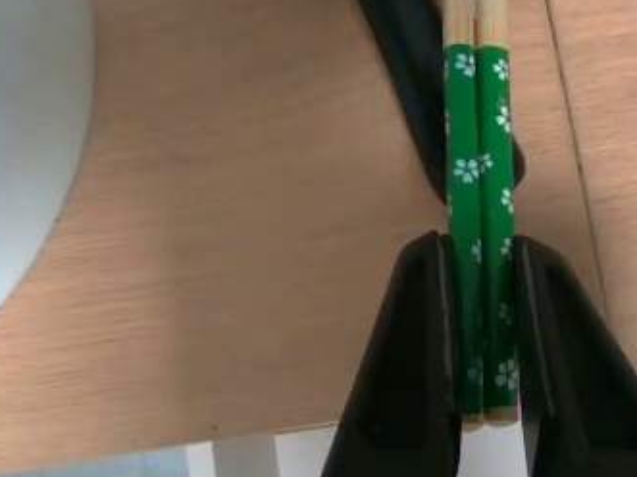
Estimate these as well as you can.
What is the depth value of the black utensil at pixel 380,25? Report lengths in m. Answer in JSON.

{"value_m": 0.158}

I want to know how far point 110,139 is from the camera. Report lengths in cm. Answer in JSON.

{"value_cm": 17.0}

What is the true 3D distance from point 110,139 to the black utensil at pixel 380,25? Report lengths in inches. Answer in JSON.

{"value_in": 2.9}

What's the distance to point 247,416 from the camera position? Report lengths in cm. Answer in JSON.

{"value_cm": 14.9}

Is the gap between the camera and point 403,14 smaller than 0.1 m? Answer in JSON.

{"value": false}

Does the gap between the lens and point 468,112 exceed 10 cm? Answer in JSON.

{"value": true}

